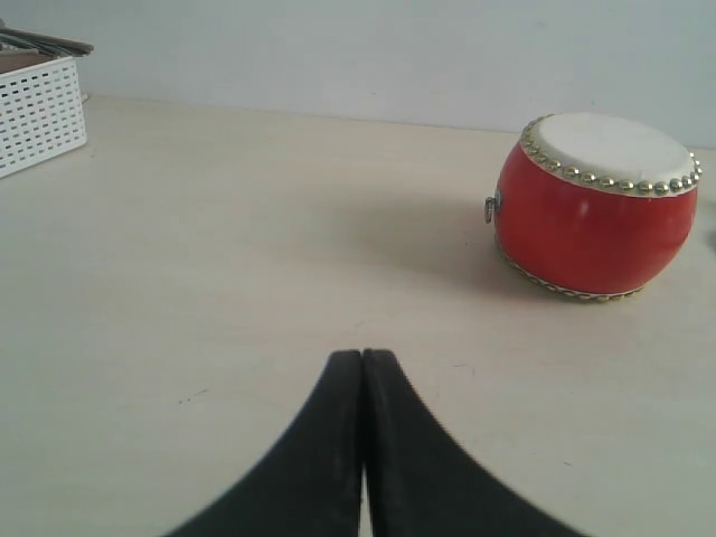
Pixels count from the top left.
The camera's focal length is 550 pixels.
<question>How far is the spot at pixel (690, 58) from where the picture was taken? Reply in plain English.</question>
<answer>Around 60.2 centimeters.</answer>
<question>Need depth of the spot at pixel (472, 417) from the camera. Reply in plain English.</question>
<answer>The depth is 32.2 centimeters.</answer>
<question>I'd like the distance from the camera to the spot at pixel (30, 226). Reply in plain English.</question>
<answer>It's about 44.8 centimeters away.</answer>
